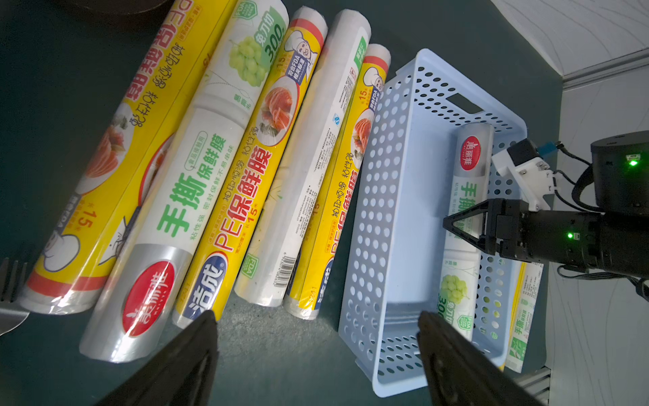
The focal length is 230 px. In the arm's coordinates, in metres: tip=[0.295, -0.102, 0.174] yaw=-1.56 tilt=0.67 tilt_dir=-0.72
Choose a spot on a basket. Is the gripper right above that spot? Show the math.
Basket: at (402, 282)
Where the gripper would land: (253, 256)
Offset right in the picture ~ 0.227 m
Offset up in the picture ~ -0.067 m
Picture right, in the arm's axes = (cos(yaw), sin(yaw)) = (cos(-1.56), sin(-1.56)) = (0.011, -1.000)
Picture up, in the arm's axes = (-sin(yaw), cos(yaw)) = (1.000, 0.011)
Move = offset right * picture right + offset up * picture up = 0.227 * (0.011, -1.000) + (-0.067) * (1.000, 0.011) = (-0.065, -0.228) m
New position = tip + move = (0.295, -0.102) + (-0.065, -0.228) = (0.230, -0.330) m
Length of the move = sqrt((-0.065)**2 + (-0.228)**2) = 0.237 m
Lined up (within 0.02 m)? 0.237 >= 0.02, so no
